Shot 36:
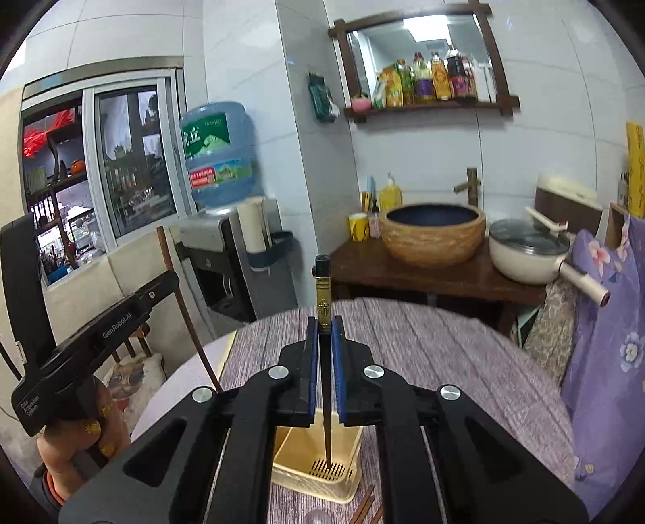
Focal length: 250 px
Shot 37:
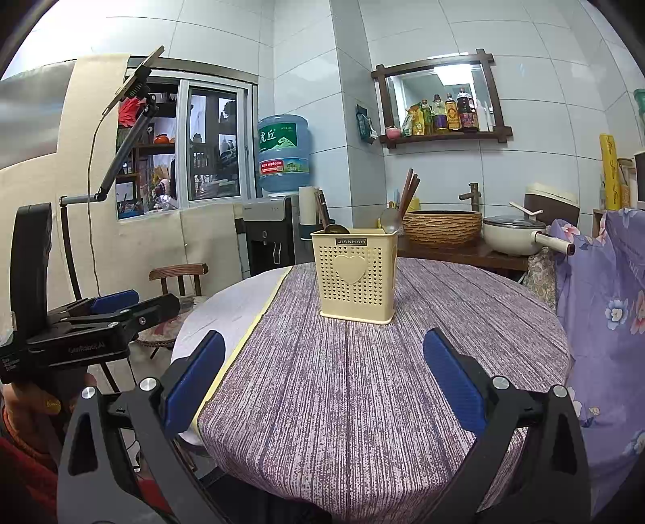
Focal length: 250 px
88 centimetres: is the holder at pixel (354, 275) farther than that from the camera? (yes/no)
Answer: No.
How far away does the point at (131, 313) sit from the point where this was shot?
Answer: Approximately 11.9 centimetres.
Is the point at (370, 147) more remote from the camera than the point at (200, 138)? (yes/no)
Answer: Yes.
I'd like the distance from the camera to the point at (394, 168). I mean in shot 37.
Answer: Approximately 135.5 centimetres.
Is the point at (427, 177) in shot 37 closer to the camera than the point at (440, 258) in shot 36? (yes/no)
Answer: No.
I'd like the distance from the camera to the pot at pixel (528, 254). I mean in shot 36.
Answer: Approximately 47.1 centimetres.
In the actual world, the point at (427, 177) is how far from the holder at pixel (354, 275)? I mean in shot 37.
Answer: Approximately 110.9 centimetres.
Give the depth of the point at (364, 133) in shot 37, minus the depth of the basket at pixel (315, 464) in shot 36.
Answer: 88.3 centimetres.
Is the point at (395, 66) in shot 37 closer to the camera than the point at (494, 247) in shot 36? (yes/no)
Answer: No.
